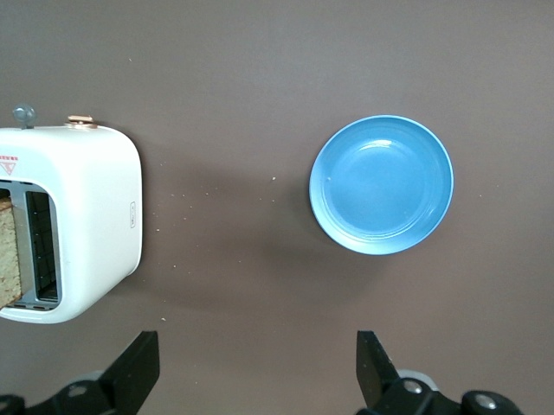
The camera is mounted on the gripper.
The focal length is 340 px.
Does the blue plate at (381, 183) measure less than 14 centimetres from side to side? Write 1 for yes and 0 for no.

0

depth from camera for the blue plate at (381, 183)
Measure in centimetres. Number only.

48.4

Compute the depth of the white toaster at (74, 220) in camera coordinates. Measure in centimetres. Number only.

35.6

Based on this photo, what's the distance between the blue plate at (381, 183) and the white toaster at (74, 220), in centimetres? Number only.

39.2

